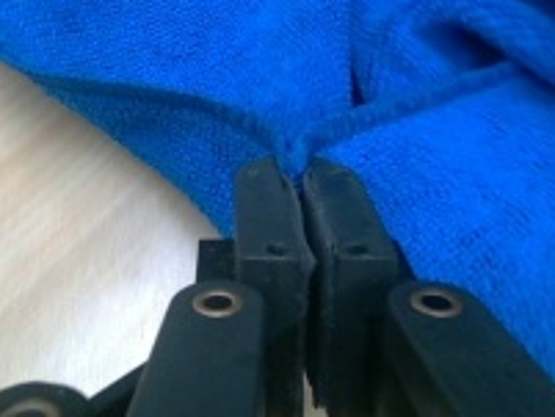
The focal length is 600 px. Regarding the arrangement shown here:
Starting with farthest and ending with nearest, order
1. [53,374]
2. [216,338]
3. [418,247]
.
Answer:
[53,374], [418,247], [216,338]

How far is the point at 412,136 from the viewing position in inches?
4.97

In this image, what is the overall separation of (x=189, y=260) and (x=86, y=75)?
0.051m

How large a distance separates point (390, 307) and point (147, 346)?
0.252 ft

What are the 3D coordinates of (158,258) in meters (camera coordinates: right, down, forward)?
(-0.028, 0.012, 0.142)

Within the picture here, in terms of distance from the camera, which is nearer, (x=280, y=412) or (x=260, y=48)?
(x=280, y=412)

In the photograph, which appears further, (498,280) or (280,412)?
(498,280)

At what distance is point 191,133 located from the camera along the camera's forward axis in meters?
0.132

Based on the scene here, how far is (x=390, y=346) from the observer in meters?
0.072

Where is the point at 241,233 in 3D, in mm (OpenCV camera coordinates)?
(-5, 3, 84)

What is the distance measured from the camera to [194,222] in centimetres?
14.5

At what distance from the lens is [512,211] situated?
4.60 inches

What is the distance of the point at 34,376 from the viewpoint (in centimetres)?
12.9

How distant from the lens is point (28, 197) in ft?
0.474

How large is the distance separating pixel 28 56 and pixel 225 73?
5.1 centimetres

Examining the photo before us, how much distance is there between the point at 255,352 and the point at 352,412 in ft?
0.087

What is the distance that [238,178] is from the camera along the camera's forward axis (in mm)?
100

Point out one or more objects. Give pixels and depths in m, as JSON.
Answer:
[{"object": "blue cloth", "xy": [531, 75], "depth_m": 0.144}]
